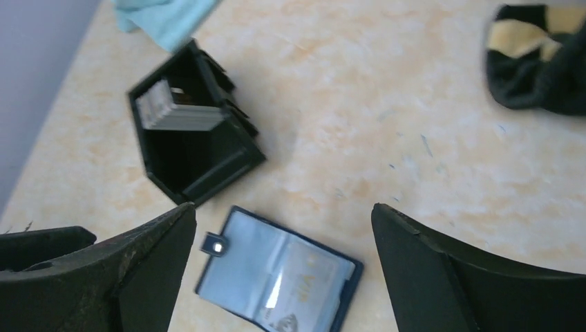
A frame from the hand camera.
Determine whether the card holder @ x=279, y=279 is within 100 mm of the end-effector fingertips.
No
